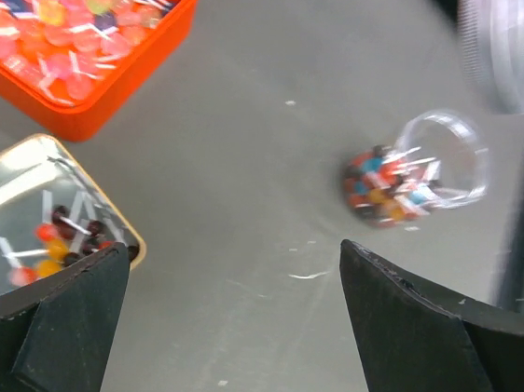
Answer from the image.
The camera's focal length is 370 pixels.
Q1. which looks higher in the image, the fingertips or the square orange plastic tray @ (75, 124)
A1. The square orange plastic tray @ (75, 124)

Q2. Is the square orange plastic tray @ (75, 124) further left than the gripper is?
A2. Yes

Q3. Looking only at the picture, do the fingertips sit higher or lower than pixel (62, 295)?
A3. Higher

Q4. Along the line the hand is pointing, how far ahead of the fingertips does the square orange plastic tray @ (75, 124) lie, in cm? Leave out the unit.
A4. 14.8

